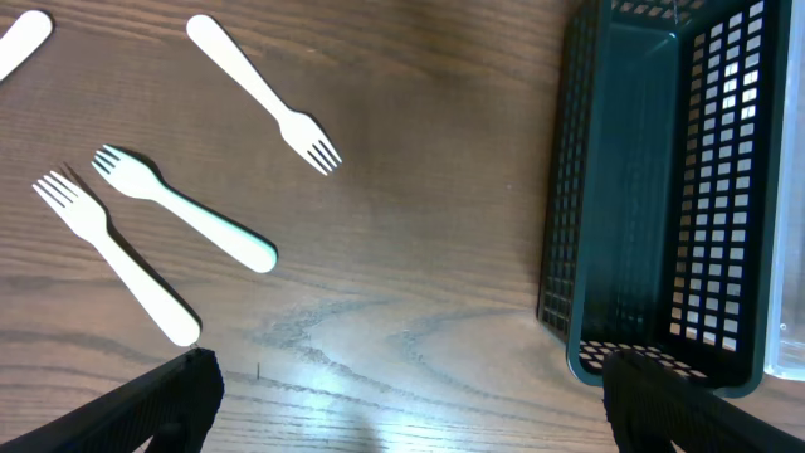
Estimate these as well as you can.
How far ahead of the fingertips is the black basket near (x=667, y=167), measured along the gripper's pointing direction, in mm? 260
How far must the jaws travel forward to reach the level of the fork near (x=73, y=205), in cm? 21.0
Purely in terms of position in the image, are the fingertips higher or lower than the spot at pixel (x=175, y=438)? higher
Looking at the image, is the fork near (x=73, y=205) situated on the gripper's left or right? left
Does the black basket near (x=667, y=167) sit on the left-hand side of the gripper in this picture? no
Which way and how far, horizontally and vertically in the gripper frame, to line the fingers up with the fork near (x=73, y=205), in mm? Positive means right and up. [-251, -48]
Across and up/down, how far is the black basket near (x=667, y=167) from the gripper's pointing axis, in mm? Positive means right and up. [221, -34]
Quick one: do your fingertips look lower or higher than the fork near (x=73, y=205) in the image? lower
